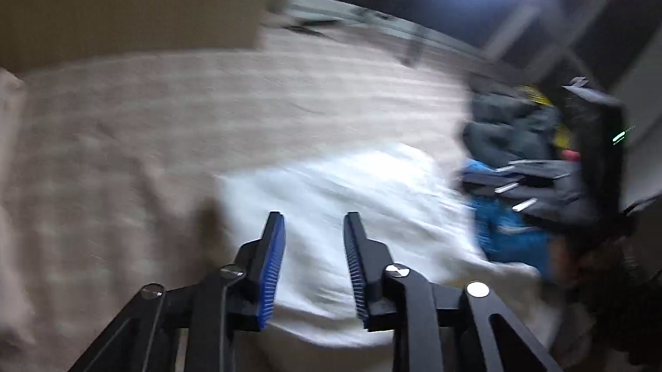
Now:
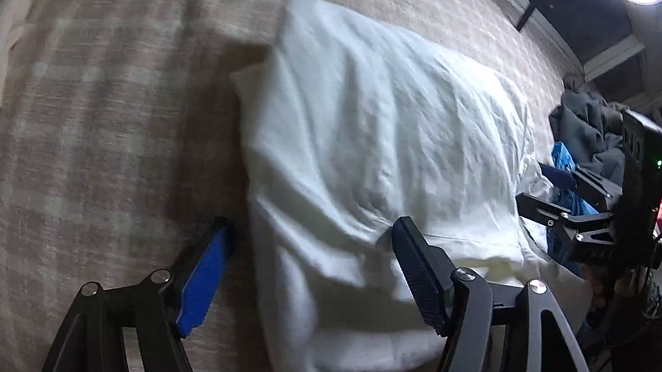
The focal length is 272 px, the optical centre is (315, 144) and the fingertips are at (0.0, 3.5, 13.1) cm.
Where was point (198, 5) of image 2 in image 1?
[153, 194]
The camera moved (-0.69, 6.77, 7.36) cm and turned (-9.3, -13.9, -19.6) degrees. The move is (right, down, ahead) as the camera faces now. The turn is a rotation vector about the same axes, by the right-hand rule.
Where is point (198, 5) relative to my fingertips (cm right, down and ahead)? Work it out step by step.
Match in image 1: (153, 194)
Lens distortion: too large to triangulate
Depth by eye ≈ 16.9 cm
Right of the camera ≈ -8.7 cm
Down from the camera ≈ -10.4 cm
From the fingertips = (right, down, depth) - fingertips = (-8.7, -10.4, 16.9) - (0.0, 3.5, 13.1) = (-8.7, -13.9, 3.8) cm
Between the fingers? no
